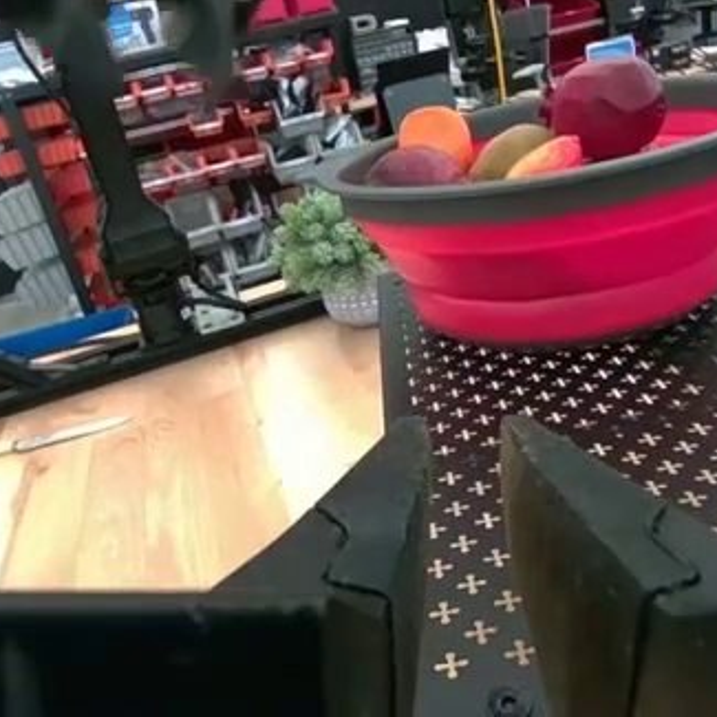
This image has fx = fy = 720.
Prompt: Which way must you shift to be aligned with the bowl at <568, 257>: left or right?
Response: Right

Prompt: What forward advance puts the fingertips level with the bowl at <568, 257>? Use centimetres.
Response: 14 cm

